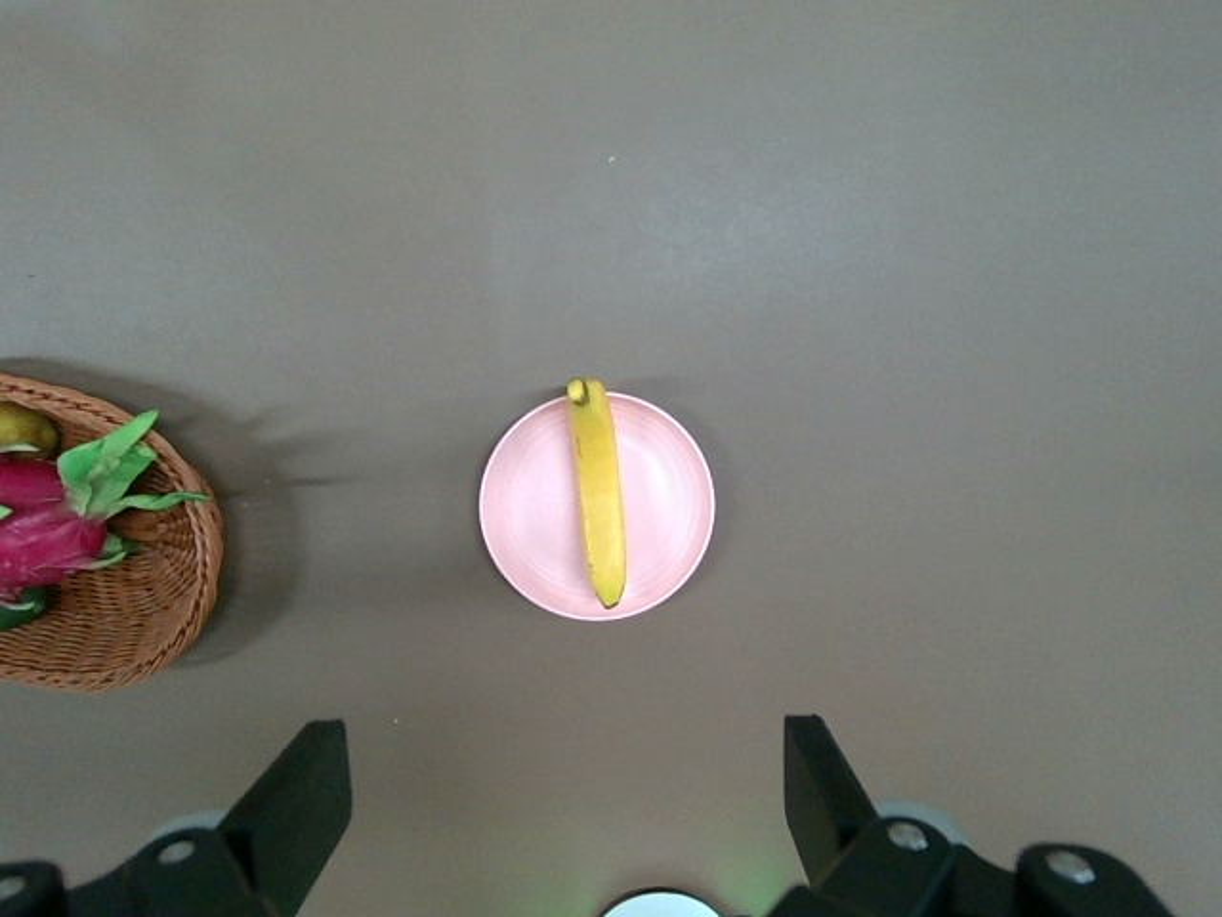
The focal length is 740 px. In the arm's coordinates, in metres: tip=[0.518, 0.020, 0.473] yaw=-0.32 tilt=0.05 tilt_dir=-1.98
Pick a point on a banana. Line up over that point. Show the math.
Banana: pixel (592, 428)
Spot straight below the gripper: (598, 443)
Error right in the picture ≈ -0.004 m
Error up in the picture ≈ 0.013 m
Picture right, in the arm's axes = (cos(yaw), sin(yaw)) = (cos(-0.32), sin(-0.32)) = (0.949, -0.315)
Picture up, in the arm's axes = (-sin(yaw), cos(yaw)) = (0.315, 0.949)
Move = error right × picture right + error up × picture up = -0.004 × (0.949, -0.315) + 0.013 × (0.315, 0.949) = (0.000, 0.014) m
Target = tip + move = (0.518, 0.020) + (0.000, 0.014) = (0.518, 0.034) m
Distance to move = √(0.000² + 0.014²) = 0.014 m
Already lined up (within 0.02 m)? 0.014 < 0.02, so yes
